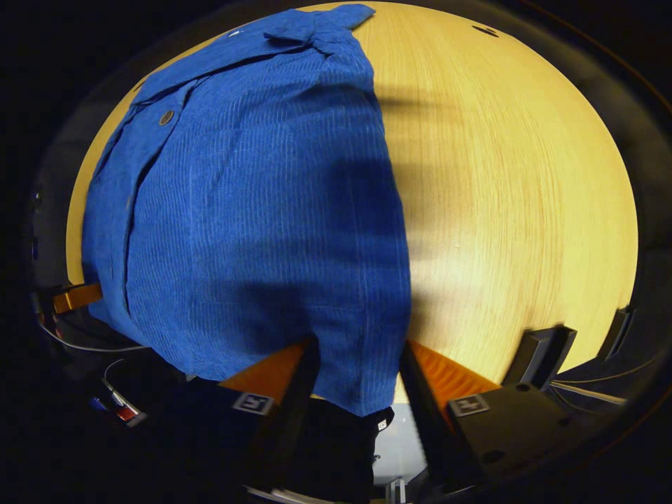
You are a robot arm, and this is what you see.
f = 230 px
**Question:** Calculate the distance from the spot at pixel [238, 255] to the spot at pixel [465, 241]. (Unit: centimetres) Reply in plain English.
**Answer:** The spot at pixel [465, 241] lies at a distance from the spot at pixel [238, 255] of about 14 centimetres.

**Question:** Is the camera more than 19 centimetres away from the spot at pixel [472, 161]? Reply YES or NO.
**Answer:** NO

**Question:** Tell me the distance from the viewpoint to the spot at pixel [519, 305]. (Unit: centimetres) Reply in plain English.
**Answer:** The spot at pixel [519, 305] sits 11 centimetres from the camera.

